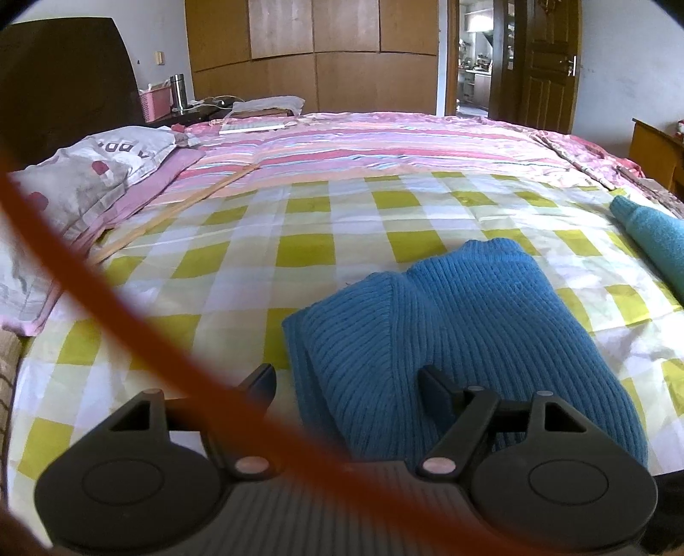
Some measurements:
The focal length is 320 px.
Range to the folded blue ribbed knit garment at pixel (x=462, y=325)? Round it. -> It's roughly 0.16m from the lens.
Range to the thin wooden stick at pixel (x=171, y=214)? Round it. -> It's roughly 0.42m from the lens.
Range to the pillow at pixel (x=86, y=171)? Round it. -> It's roughly 0.35m from the lens.
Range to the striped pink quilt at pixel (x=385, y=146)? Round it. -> It's roughly 0.63m from the lens.
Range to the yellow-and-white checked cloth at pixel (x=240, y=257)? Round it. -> It's roughly 0.30m from the lens.
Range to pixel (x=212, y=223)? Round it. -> It's roughly 0.37m from the lens.
